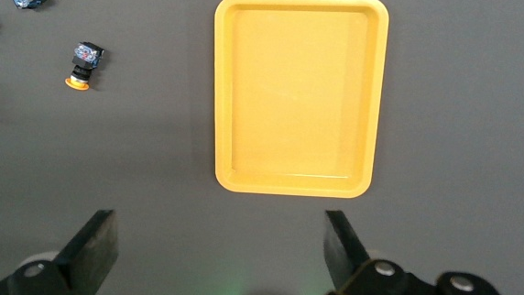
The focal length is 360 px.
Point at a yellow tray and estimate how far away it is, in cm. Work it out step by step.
Position in the image: (300, 60)
Edge pixels: (215, 92), (379, 98)
Size in pixels = √((379 - 215)² + (98 - 92)²) = 164 px
Physical size ≈ 26.1 cm
Distance = focal length × physical size / size in pixels = 360 × 26.1 / 164 = 57.3 cm
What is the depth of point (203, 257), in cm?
69.5
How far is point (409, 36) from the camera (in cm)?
56.0
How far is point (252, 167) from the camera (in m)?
0.637
